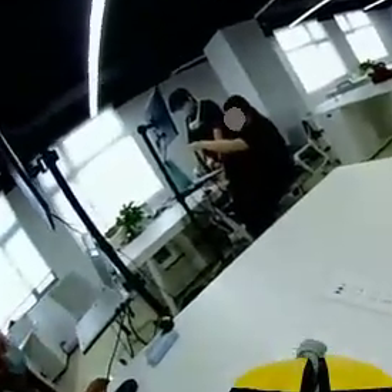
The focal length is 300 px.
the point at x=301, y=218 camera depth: 0.91 m
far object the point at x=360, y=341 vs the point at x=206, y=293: The point at x=206, y=293
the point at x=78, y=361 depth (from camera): 3.53 m
